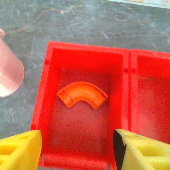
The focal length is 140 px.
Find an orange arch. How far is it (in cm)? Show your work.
Position in the image: (82, 94)
Edge pixels: (56, 94), (107, 96)
Size in the image = sqrt((107 - 56)^2 + (96 - 94)^2) = 51 px
True size: about 8.9 cm
Distance from the camera = focal length * true size / size in the image = 140 * 8.9 / 51 = 24.4 cm
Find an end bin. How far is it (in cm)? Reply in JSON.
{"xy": [47, 88], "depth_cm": 19.8}
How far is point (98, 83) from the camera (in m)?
0.266
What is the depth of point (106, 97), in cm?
24.5
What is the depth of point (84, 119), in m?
0.248
